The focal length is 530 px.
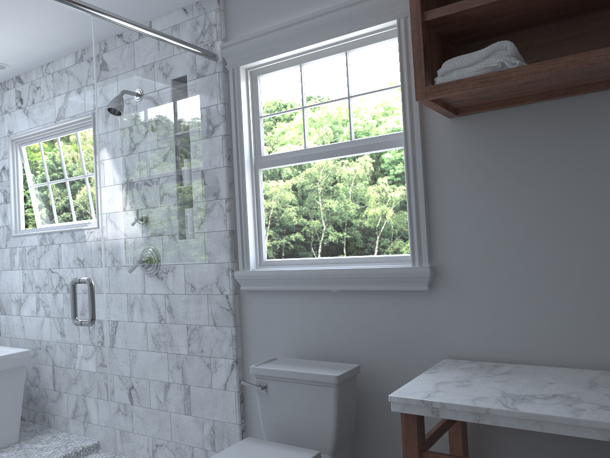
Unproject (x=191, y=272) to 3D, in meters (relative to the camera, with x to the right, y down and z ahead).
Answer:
(-1.14, 0.44, 5.30)

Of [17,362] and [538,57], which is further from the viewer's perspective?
[17,362]

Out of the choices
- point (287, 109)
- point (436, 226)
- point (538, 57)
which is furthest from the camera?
point (287, 109)

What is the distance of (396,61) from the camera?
15311 millimetres

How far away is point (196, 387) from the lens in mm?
4854

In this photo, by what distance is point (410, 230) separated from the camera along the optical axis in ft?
7.06

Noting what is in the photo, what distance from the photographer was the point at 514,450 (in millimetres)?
1959

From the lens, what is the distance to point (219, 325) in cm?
521

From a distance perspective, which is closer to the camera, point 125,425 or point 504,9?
point 504,9

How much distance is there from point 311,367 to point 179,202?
376 centimetres

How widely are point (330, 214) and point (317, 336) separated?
12495mm

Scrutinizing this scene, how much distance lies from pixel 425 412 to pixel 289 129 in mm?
14522

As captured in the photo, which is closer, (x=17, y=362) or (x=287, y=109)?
(x=17, y=362)

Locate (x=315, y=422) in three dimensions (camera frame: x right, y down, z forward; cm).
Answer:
(4, 78, 213)

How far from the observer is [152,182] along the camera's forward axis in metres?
5.63

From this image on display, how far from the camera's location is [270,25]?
2.57 metres

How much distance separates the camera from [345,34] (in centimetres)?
231

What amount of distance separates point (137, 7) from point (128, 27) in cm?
66

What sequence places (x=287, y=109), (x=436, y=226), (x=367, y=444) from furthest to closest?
(x=287, y=109)
(x=367, y=444)
(x=436, y=226)

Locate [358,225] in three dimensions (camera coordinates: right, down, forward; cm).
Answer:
(148, -11, 1466)

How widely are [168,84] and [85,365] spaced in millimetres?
3316

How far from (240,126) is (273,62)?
0.35 m

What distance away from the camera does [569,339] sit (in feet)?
6.09
